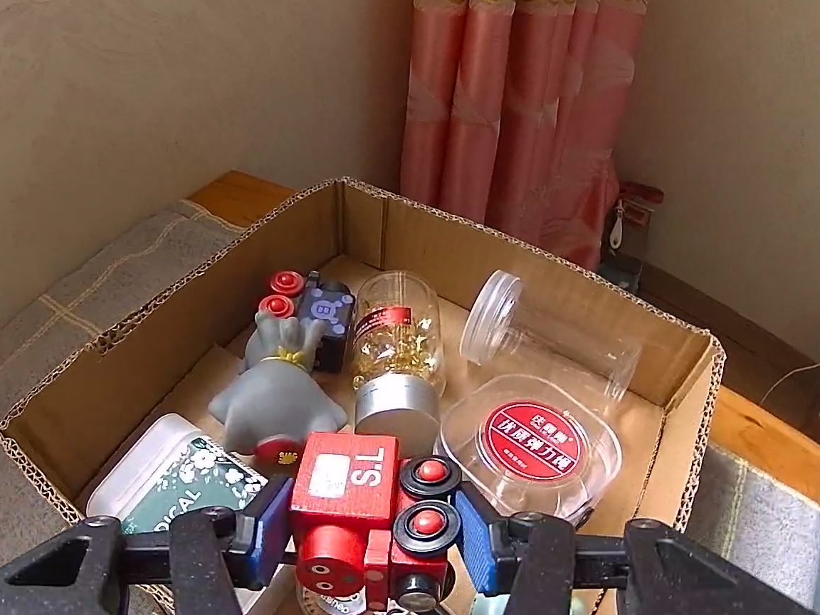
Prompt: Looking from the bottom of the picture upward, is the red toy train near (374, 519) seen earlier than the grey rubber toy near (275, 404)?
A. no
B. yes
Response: B

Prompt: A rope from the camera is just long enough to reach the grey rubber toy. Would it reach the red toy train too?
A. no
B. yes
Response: B

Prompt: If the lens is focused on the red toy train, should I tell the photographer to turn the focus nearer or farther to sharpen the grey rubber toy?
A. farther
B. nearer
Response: A

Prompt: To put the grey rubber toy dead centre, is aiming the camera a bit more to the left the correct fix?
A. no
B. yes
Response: B

